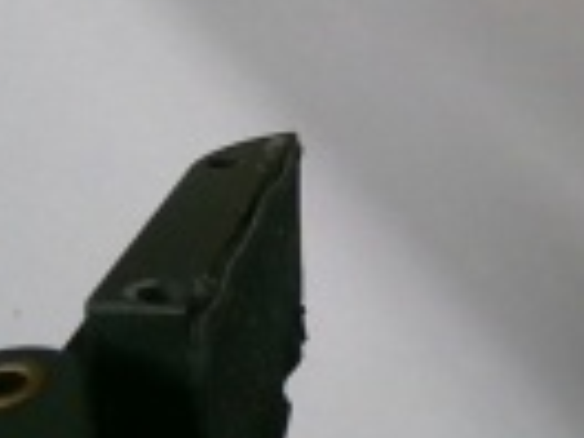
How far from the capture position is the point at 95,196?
9.87 inches

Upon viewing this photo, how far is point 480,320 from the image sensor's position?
0.659 feet

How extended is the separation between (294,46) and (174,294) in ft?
0.596

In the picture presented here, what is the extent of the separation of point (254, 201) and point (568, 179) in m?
0.135

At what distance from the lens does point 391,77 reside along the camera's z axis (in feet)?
0.768

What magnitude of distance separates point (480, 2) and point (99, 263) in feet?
0.368

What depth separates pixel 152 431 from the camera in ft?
0.247

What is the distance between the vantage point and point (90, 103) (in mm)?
265

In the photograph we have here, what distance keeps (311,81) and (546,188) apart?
68mm

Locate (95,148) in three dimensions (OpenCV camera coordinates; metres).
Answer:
(-0.049, -0.019, 0.258)

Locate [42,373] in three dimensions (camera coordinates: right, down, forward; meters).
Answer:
(-0.017, 0.011, 0.072)

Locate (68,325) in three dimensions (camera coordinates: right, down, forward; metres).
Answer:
(-0.050, 0.024, 0.237)

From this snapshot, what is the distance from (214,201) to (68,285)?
0.529 ft

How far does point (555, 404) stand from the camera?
18.8 cm

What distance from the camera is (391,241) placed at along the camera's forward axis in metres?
0.216

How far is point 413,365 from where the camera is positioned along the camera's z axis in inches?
7.95

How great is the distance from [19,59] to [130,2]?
0.035 meters

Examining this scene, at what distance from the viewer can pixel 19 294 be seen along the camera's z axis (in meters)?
0.246
